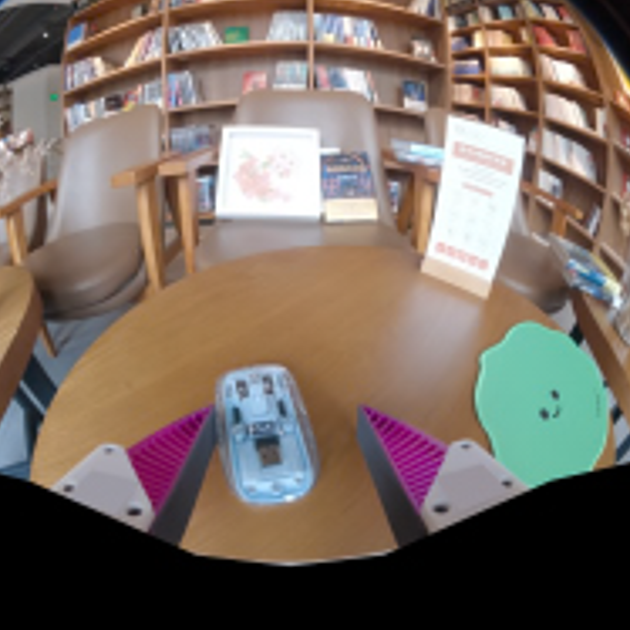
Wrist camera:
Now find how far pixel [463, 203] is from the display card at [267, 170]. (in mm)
614 mm
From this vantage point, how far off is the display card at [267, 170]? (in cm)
76.8 cm.
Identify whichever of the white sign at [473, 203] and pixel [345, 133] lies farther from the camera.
It's pixel [345, 133].
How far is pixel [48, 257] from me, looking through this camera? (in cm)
Roughly 57.9 cm.
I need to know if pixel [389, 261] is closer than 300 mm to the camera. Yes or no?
No.
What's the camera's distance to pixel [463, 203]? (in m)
The depth is 0.326 m.
